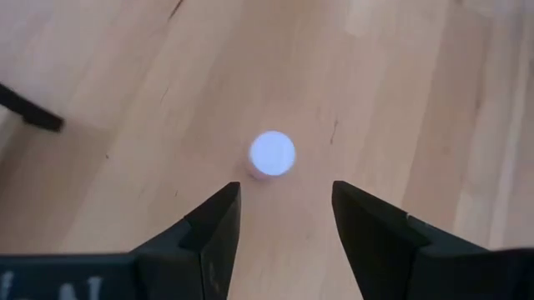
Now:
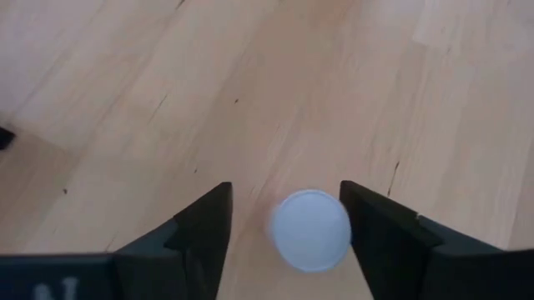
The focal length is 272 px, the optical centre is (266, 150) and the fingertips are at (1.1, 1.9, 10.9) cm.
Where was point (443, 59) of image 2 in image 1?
[365, 41]
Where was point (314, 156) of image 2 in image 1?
[280, 119]
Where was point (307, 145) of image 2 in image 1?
[274, 112]
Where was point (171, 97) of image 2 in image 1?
[173, 86]
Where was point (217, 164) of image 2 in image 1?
[212, 133]
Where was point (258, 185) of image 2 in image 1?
[242, 141]
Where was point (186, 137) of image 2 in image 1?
[188, 115]
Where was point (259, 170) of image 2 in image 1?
[242, 133]
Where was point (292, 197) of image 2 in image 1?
[264, 137]
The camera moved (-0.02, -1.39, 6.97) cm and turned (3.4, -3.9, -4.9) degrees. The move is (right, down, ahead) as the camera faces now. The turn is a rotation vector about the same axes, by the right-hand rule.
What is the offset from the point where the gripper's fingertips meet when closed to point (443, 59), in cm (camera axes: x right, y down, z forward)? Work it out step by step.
Same point in image 1: (365, 41)
Lens distortion: small
Corrected for the turn = (365, 41) rotated by (-3.4, 3.9, 4.9) degrees = (393, 66)
Disparity in x = 393 - 443 = -50 px
Pixels from centre = 393 - 266 = 127 px
Depth = (focal length * move right - pixels from centre * move ahead) / disparity = (272 * (-0.02) - 127 * 6.97) / (-50) = (-5.44 - 885.19) / (-50) = -890.63 / (-50) = 17.8 cm
Right of the camera: about 11.8 cm
Down from the camera: about -6.0 cm
Offset = (right, down, depth) - fingertips = (11.8, -6.0, 17.8) - (1.1, 1.9, 10.9) = (10.7, -7.9, 6.9) cm
Would the fingertips close on that exact spot? no
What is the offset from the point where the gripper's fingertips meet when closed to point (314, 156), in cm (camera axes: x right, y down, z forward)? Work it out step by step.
Same point in image 1: (280, 119)
Lens distortion: small
Corrected for the turn = (280, 119) rotated by (-3.4, 3.9, 4.9) degrees = (300, 137)
Disparity in y = 137 - 156 = -19 px
Pixels from centre = 137 - 150 = -13 px
Depth = (focal length * move down - pixels from centre * move ahead) / disparity = (272 * (-1.39) - (-13) * 6.97) / (-19) = (-378.08 - (-90.61)) / (-19) = -287.47 / (-19) = 15.1 cm
Right of the camera = (x - centre x) * depth / focal length = (314 - 266) * 15.1 / 272 = 2.7 cm
Down from the camera = (y - centre y) * depth / focal length = (156 - 150) * 15.1 / 272 = 0.3 cm
Offset = (right, down, depth) - fingertips = (2.7, 0.3, 15.1) - (1.1, 1.9, 10.9) = (1.6, -1.6, 4.2) cm
Would the fingertips close on that exact spot? no
